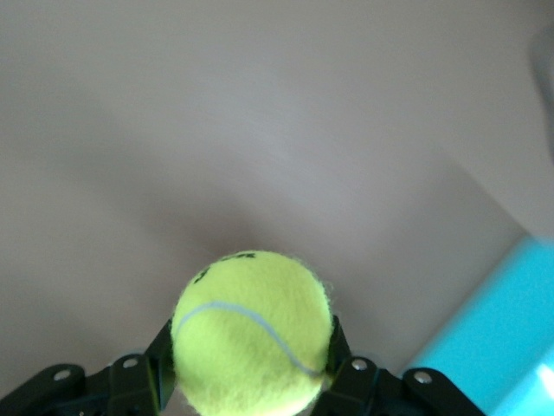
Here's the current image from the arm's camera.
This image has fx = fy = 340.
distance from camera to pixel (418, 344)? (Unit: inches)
About 11.9in

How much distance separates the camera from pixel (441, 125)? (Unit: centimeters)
About 28.7cm

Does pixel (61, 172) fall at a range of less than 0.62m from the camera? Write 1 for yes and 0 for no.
1

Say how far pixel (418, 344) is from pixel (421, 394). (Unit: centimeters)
About 23.3cm

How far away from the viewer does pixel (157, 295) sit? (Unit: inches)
About 11.3in

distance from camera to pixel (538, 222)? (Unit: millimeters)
About 299mm

